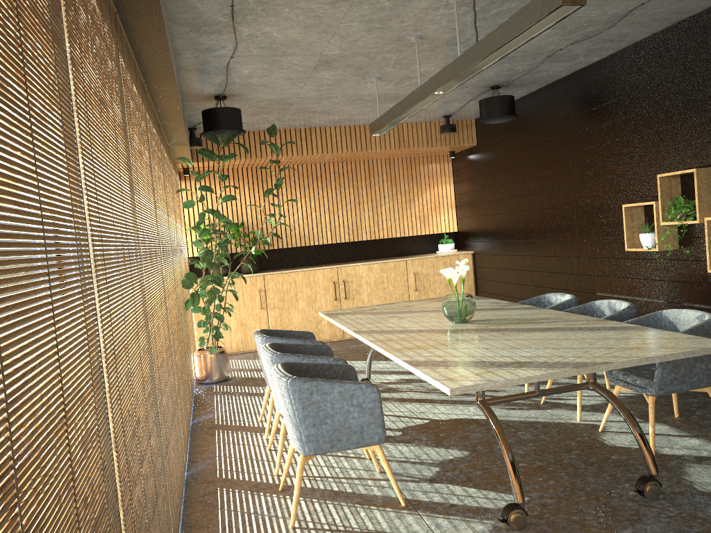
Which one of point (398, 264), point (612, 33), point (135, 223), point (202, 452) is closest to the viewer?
point (135, 223)

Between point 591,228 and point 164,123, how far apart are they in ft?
16.6

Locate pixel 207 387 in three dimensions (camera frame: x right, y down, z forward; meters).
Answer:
(-1.88, 1.54, 7.83)

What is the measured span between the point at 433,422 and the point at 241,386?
9.82 ft

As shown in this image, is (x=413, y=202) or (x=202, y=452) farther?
(x=413, y=202)

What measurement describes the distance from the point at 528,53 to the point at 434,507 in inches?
187

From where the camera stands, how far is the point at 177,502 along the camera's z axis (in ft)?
12.8

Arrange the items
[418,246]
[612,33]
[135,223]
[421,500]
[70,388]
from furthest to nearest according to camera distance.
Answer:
[418,246], [612,33], [421,500], [135,223], [70,388]

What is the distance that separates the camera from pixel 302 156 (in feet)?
32.0

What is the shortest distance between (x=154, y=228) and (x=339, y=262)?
6.94m

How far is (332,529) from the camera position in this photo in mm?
3740

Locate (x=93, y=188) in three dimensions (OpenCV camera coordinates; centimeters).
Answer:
(-89, -26, 208)

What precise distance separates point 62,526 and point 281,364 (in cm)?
291

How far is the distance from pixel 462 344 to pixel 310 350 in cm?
151

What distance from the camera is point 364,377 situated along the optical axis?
7575 mm

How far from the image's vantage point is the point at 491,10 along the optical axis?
16.5 ft

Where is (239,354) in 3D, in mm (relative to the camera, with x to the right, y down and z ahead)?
(-1875, 1427, 9927)

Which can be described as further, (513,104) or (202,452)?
(513,104)

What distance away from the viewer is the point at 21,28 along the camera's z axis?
1.39m

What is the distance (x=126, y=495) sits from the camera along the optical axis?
2090mm

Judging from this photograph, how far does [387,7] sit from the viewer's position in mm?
4757

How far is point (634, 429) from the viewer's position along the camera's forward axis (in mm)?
3857

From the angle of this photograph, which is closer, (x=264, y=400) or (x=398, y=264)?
(x=264, y=400)
